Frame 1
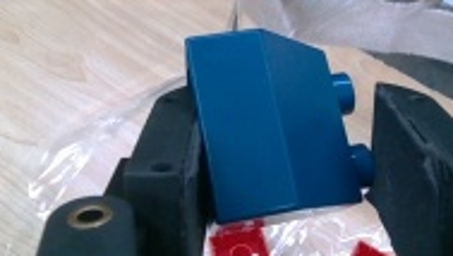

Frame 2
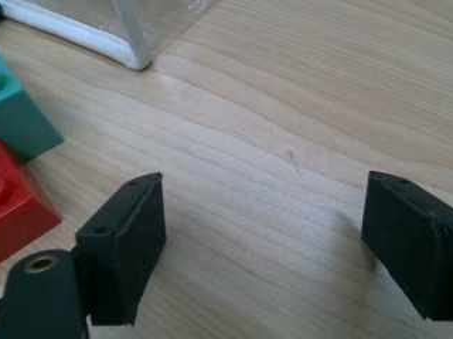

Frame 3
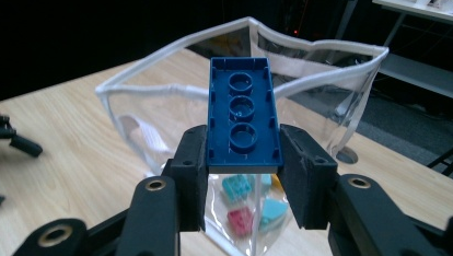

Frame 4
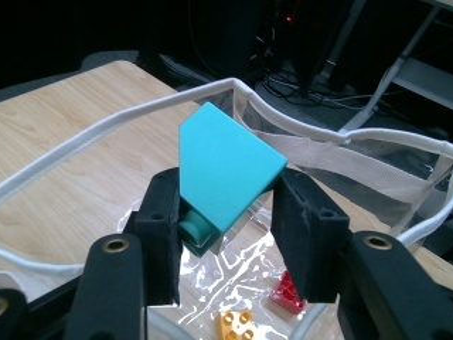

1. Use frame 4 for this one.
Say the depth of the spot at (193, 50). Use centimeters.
approx. 166.9 cm
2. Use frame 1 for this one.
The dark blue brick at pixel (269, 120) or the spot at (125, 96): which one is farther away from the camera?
the spot at (125, 96)
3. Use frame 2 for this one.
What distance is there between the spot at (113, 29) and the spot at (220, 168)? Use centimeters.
approx. 9.7 cm
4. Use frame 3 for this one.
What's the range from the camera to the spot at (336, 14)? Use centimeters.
approx. 143.5 cm
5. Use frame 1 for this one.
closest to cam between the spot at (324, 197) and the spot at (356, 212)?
the spot at (324, 197)
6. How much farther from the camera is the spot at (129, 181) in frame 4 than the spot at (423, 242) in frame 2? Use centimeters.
33.8 cm
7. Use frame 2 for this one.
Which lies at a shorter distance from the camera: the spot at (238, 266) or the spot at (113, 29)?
the spot at (238, 266)
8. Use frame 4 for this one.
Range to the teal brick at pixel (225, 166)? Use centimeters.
approx. 9.0 cm
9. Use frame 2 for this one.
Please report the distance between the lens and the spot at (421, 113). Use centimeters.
approx. 13.0 cm
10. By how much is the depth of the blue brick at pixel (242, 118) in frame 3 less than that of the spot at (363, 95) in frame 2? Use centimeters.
3.3 cm
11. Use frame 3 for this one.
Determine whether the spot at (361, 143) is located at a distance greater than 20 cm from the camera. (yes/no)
yes
